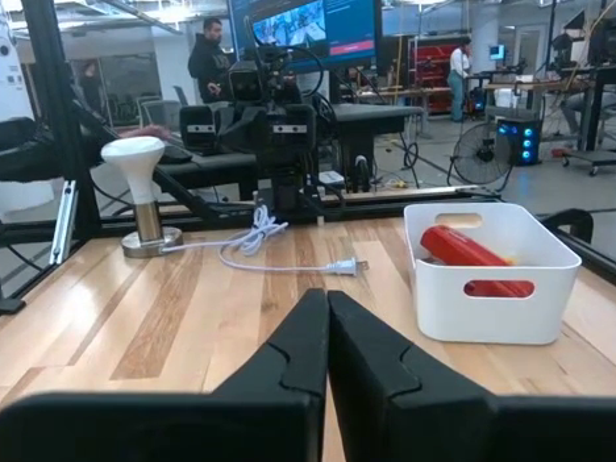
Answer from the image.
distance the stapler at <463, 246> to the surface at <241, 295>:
26 cm
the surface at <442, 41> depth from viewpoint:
467 cm
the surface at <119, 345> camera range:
43 cm
